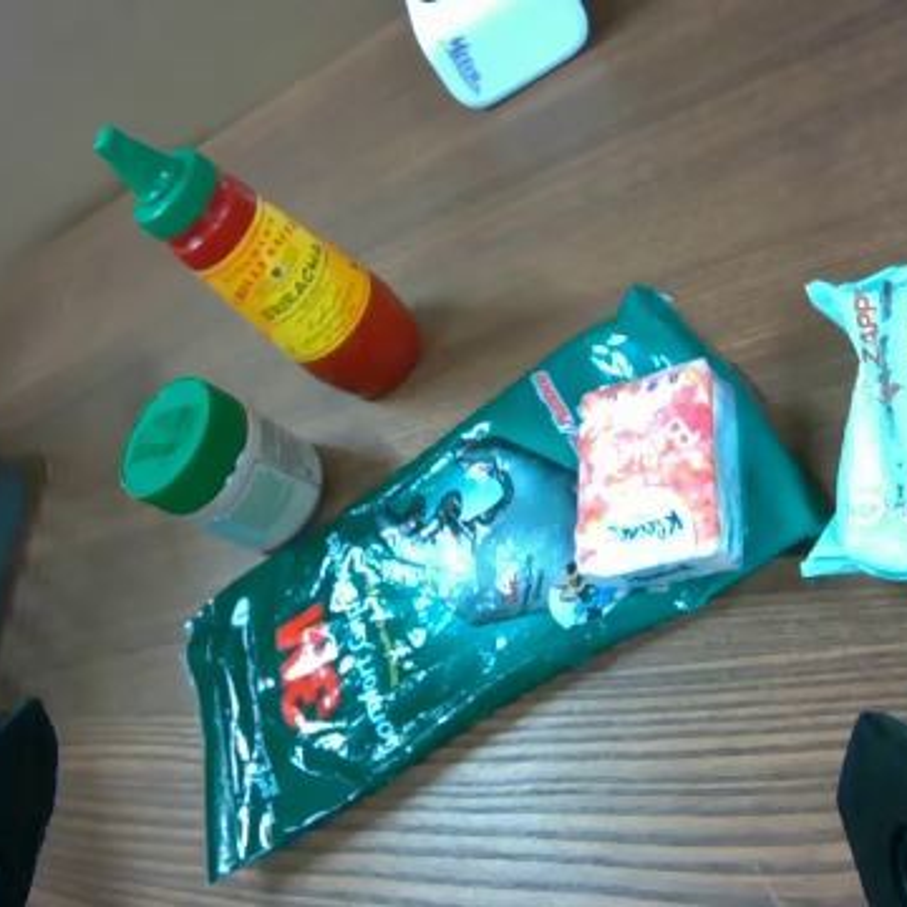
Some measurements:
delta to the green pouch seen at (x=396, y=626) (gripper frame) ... Left: 0.9 inches, down: 5.6 inches, forward: 8.5 inches
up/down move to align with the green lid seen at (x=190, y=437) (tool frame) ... Down: 3.2 inches
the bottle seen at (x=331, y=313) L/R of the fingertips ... Left
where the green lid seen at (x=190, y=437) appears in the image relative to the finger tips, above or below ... Above
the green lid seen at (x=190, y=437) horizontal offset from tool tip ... Left: 4.8 inches
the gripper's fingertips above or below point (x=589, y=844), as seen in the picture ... Above
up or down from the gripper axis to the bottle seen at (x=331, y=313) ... Down
